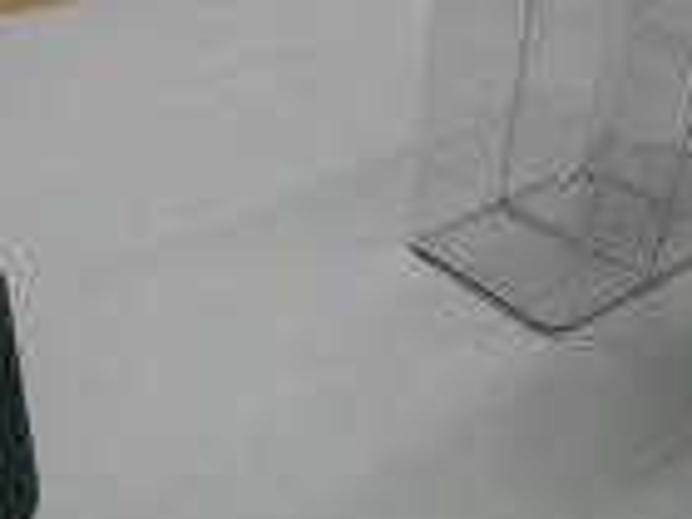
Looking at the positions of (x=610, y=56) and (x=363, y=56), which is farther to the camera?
(x=363, y=56)

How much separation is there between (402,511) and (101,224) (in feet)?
0.459

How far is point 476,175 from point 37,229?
0.127m

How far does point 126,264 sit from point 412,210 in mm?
89

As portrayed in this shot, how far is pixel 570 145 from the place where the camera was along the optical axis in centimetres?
26.2

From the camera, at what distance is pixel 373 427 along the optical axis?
9.97 inches

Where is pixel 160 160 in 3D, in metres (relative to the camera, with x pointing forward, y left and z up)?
(0.357, 0.058, 0.031)

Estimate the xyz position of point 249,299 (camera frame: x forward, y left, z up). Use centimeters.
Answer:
(29.5, 2.5, -1.1)

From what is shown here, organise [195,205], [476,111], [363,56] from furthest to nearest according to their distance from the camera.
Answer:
[363,56], [195,205], [476,111]

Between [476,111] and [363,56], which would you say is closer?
[476,111]

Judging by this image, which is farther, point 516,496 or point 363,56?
point 363,56

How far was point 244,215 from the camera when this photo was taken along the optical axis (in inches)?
13.03

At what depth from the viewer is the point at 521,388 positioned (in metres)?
0.267

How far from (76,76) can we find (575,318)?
0.214 meters

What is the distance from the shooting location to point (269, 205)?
33.7cm

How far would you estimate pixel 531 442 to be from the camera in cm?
25.1

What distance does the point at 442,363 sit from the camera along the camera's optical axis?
0.275m

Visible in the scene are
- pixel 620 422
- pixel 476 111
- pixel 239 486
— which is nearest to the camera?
pixel 239 486

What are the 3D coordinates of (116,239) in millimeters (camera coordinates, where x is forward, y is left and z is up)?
(316, 65, 5)

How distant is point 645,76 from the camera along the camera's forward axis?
0.251 meters

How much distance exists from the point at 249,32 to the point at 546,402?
24.3 centimetres

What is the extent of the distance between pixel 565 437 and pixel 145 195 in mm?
154

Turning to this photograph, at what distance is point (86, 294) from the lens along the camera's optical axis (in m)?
0.293
